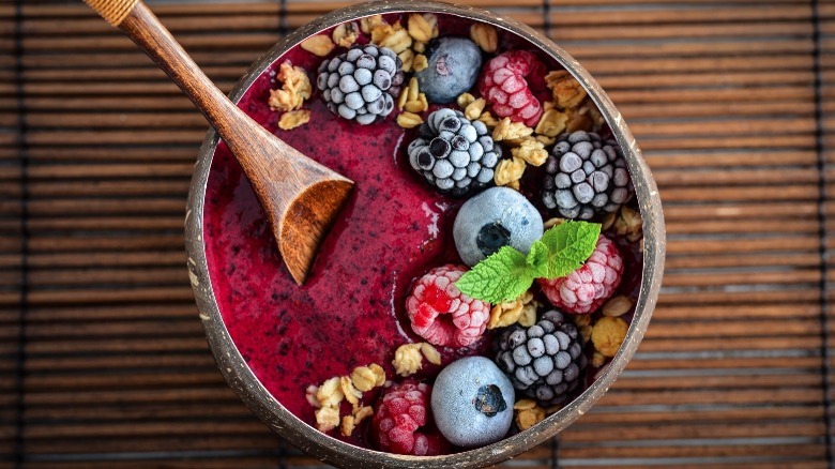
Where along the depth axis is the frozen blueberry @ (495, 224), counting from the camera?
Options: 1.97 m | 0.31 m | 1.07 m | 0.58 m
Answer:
0.31 m
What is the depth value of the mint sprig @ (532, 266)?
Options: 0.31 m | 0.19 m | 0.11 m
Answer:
0.31 m
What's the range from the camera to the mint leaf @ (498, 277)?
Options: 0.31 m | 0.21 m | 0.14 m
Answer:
0.31 m
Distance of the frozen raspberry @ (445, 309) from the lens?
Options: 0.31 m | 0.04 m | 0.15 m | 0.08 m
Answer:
0.31 m
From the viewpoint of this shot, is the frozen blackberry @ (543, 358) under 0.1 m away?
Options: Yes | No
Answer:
No
